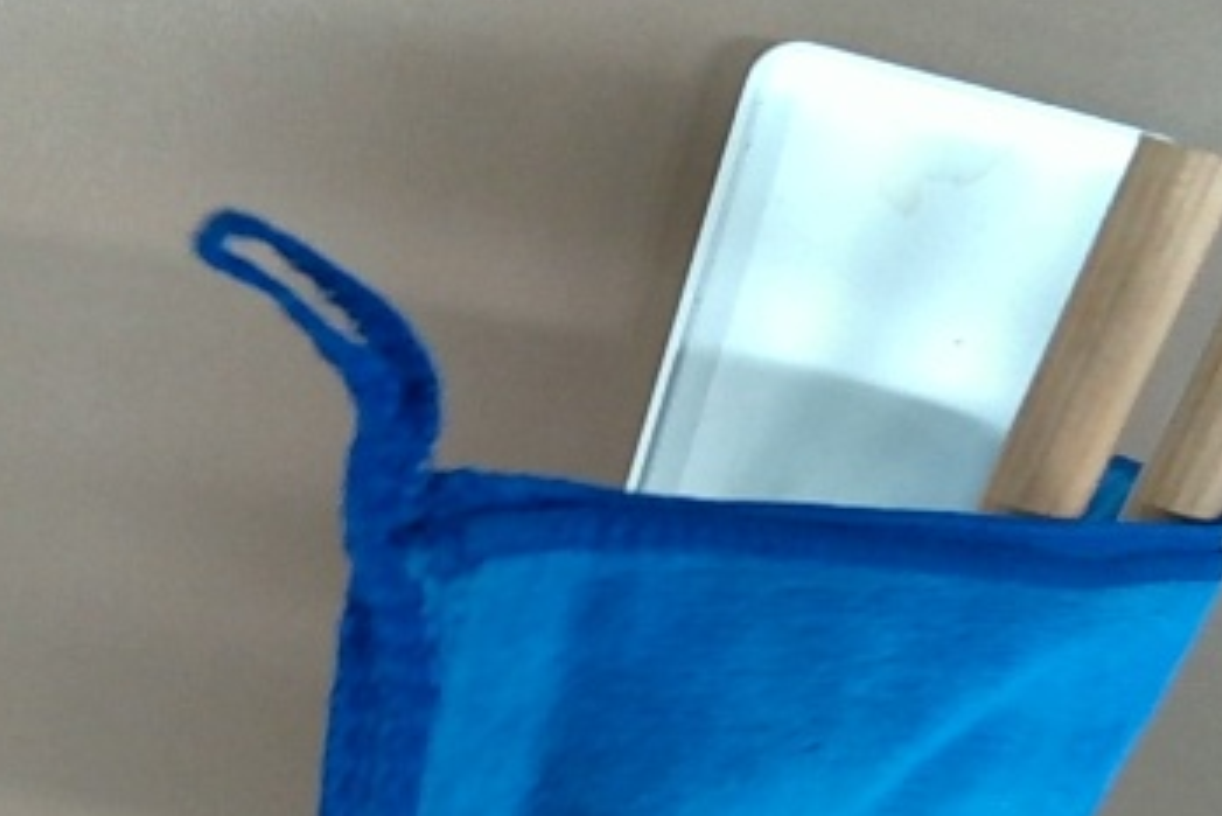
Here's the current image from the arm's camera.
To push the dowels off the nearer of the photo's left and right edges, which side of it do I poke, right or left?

Left

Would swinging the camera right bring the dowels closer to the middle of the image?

Yes

